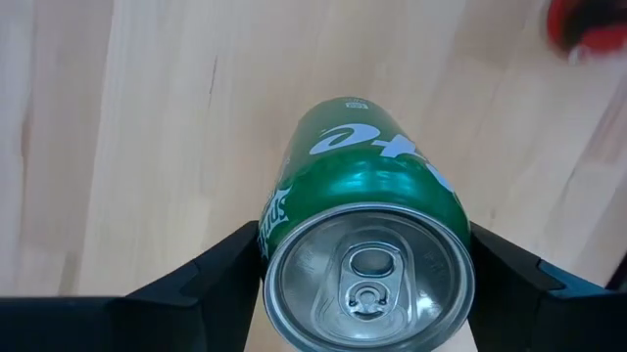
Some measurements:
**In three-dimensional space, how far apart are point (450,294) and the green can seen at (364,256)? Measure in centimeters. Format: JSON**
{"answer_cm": 2.6}

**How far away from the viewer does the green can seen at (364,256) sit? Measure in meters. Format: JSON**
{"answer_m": 0.080}

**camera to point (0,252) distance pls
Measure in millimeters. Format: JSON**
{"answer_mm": 259}

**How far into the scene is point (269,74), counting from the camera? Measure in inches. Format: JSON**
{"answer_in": 9.2}

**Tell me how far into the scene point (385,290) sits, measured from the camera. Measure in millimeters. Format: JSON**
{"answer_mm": 83}

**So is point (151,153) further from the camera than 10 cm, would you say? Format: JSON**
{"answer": true}

